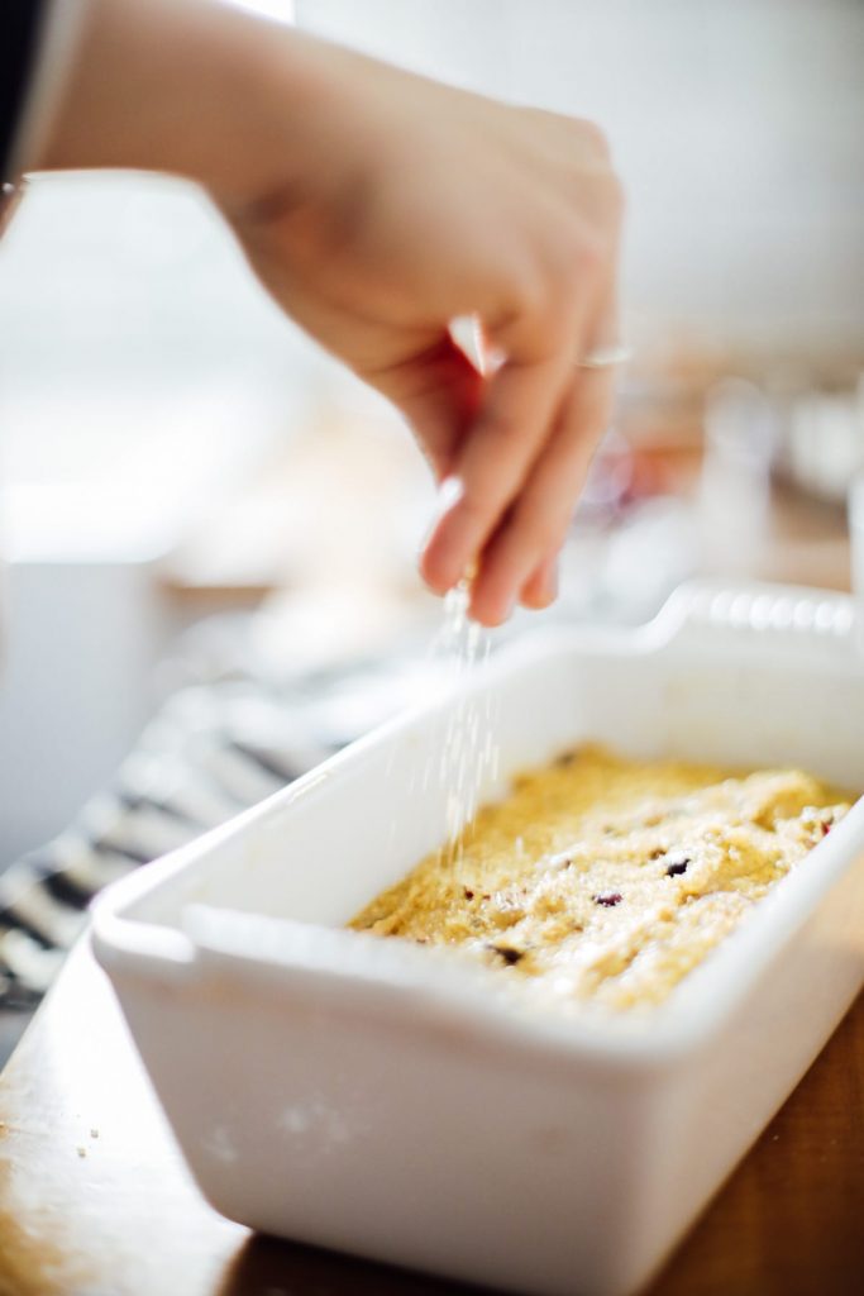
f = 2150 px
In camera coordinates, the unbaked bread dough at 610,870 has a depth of 23 inches.
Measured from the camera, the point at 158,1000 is 18 inches away.
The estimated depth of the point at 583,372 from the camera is 22 inches.
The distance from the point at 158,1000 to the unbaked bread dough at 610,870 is 6 inches.
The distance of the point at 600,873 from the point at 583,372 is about 5 inches.
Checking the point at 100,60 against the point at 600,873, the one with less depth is the point at 100,60.
